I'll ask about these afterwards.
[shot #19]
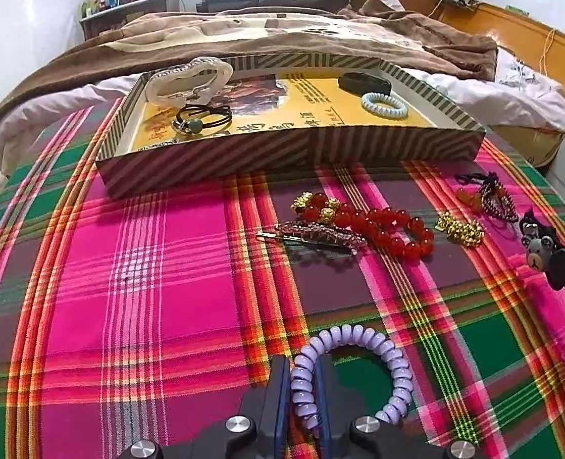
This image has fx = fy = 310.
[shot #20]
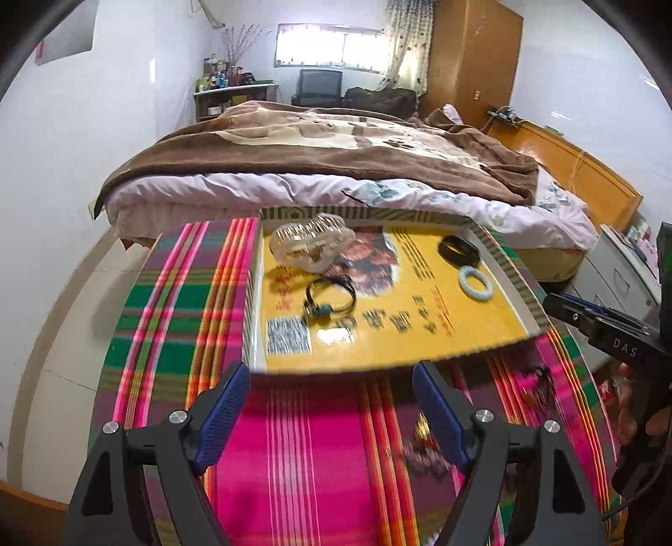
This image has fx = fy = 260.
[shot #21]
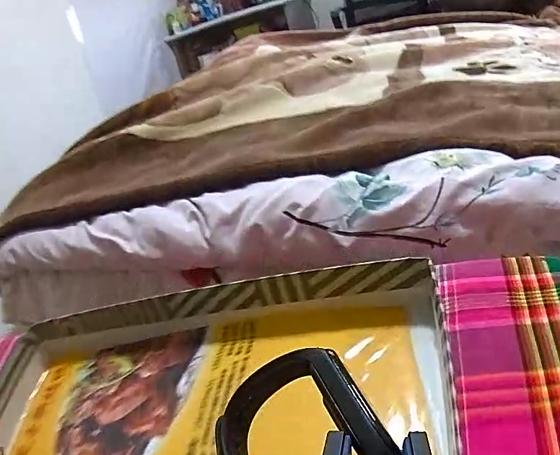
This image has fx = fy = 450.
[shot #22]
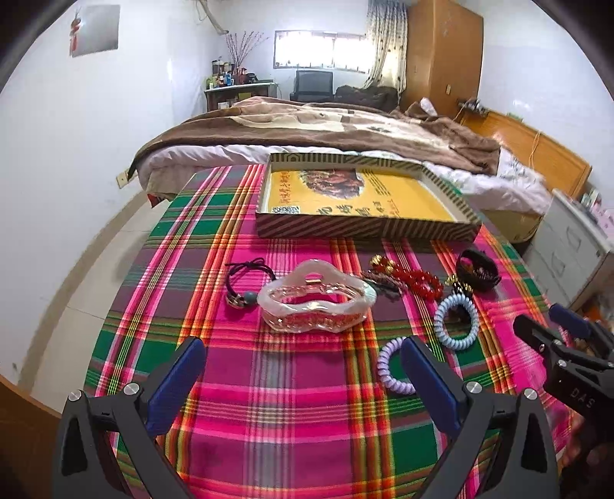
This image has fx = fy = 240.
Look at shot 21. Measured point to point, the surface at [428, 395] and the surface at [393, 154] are 41.6 cm apart.
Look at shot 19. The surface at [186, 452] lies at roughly 6.5 cm from the camera.
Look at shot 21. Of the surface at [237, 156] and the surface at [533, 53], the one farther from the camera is the surface at [533, 53].
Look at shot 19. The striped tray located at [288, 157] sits 22.0 cm from the camera.
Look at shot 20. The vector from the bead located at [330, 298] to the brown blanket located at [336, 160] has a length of 58.9 cm.
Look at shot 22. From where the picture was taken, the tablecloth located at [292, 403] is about 15.0 cm away.
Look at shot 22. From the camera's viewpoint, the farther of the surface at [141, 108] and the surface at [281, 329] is the surface at [141, 108].
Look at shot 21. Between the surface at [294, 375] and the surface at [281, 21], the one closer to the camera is the surface at [294, 375].
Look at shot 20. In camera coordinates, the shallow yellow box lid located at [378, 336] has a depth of 23.5 cm.
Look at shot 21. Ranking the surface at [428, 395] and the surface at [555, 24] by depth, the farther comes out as the surface at [555, 24].
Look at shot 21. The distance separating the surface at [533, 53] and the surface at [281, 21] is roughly 167.8 cm.
